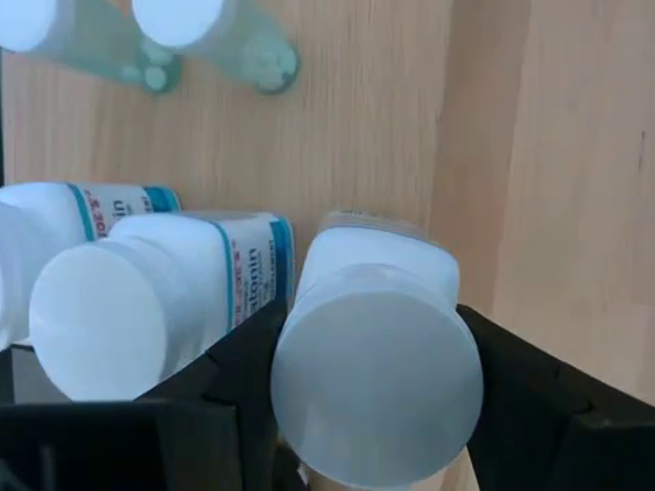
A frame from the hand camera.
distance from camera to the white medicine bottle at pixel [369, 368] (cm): 7.6
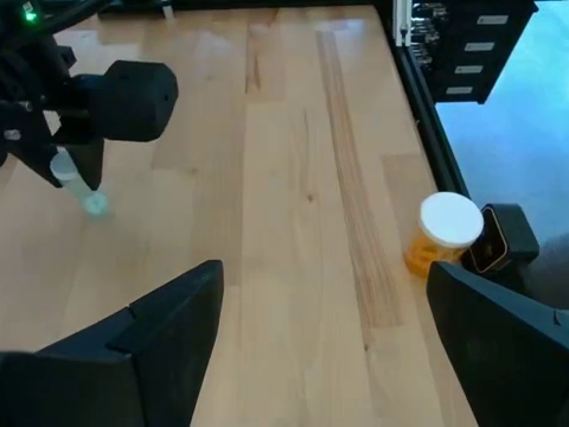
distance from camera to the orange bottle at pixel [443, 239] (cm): 26.7
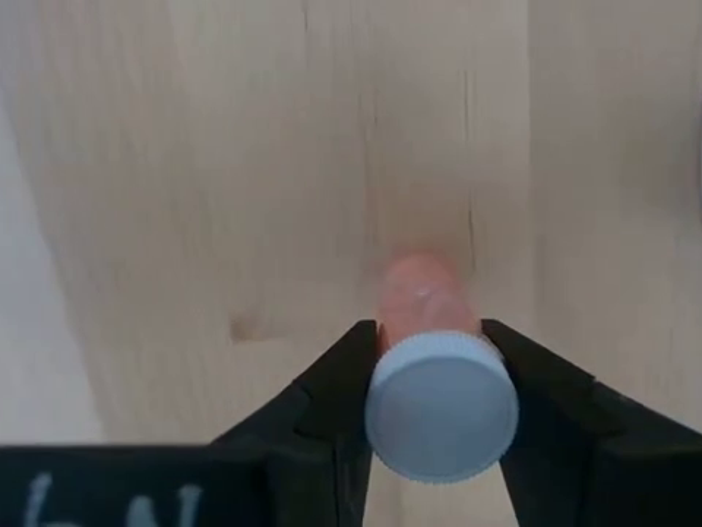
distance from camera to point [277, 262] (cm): 14.3
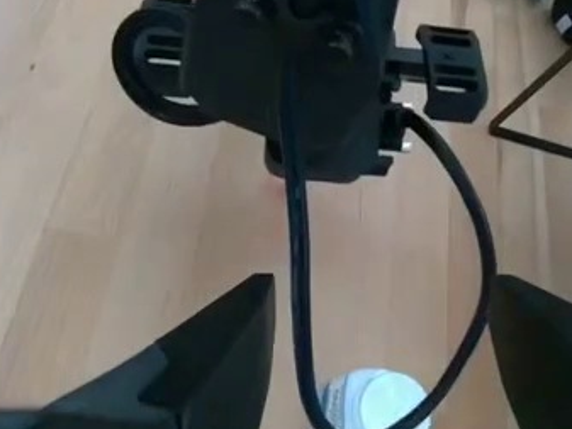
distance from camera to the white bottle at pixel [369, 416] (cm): 27.2
